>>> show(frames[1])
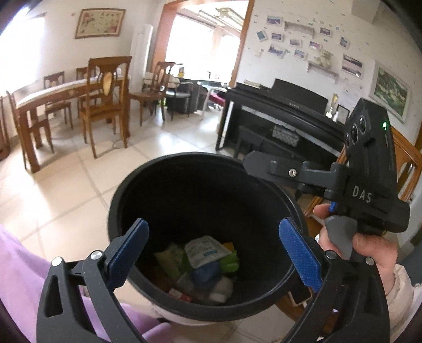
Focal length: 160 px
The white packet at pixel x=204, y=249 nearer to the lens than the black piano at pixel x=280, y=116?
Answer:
yep
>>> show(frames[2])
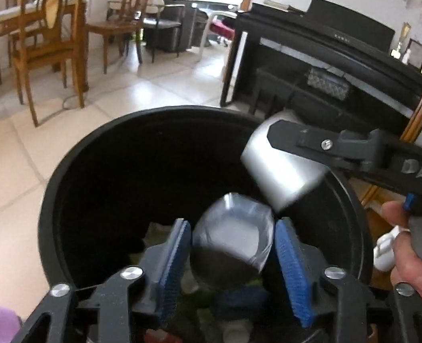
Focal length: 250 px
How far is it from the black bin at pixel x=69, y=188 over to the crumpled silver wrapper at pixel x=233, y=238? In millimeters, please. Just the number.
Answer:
143
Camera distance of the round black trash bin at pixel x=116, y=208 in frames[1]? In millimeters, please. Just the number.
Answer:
173
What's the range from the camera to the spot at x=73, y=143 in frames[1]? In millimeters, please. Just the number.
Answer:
1469
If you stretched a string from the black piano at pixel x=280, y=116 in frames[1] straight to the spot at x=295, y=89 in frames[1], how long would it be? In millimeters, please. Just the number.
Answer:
451
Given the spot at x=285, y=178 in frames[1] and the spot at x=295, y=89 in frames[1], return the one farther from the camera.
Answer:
spot at x=295, y=89 in frames[1]
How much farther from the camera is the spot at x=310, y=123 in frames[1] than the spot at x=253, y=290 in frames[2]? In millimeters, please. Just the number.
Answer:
799
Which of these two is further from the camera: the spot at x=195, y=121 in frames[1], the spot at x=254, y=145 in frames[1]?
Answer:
spot at x=195, y=121 in frames[1]
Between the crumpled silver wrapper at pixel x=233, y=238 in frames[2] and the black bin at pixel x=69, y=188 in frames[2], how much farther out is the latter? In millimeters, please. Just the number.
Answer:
65
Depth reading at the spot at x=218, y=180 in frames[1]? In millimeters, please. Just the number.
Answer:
318
